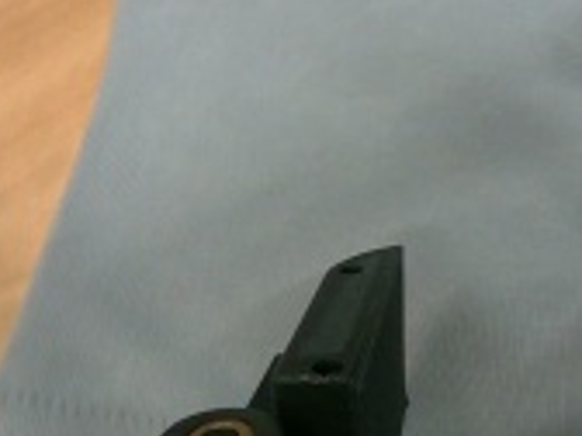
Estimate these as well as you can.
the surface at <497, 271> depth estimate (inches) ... 4.0
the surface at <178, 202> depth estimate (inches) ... 4.7
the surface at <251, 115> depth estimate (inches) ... 4.9
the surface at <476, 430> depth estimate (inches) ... 3.6
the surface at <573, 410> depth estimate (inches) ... 3.5
